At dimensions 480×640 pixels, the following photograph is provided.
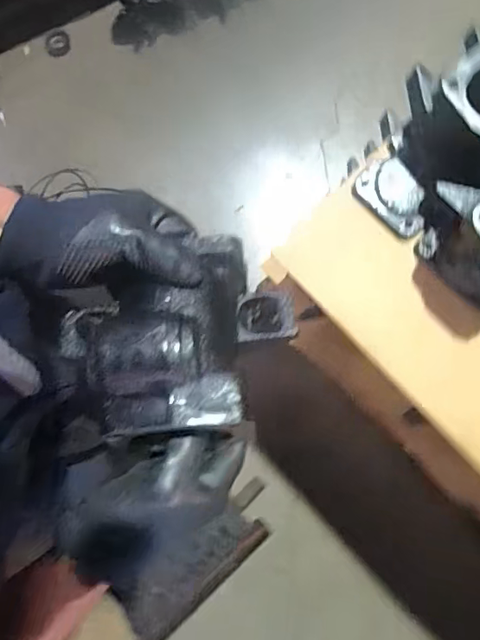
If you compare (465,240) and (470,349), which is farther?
(470,349)

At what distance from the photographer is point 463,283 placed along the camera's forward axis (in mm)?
573

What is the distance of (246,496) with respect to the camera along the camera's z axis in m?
1.310

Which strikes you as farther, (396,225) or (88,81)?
(88,81)

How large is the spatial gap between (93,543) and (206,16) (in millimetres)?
1450

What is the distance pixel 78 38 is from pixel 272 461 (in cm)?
130.3

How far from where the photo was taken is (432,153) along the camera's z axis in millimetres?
572

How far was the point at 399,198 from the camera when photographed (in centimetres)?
58.2

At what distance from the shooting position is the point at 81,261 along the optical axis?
342 mm

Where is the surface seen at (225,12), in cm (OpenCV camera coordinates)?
(-4.3, -89.6, 137.7)

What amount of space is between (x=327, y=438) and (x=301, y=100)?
954mm

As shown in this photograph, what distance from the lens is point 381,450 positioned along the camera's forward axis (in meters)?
1.266

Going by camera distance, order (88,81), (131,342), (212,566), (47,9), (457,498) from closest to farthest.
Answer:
(131,342) < (457,498) < (212,566) < (47,9) < (88,81)

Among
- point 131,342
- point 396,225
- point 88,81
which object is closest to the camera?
point 131,342

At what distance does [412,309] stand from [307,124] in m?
1.043

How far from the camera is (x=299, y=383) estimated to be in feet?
4.163

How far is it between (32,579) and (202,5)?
1470 mm

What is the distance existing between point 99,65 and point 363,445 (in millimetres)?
1292

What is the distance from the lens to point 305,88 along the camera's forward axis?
1.436 metres

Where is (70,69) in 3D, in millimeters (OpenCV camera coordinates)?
(-508, -749, 1436)

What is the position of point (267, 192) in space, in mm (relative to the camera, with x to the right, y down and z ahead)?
(81, -374, 1445)

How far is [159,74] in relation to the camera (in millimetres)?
1471

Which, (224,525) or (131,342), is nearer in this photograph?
(131,342)
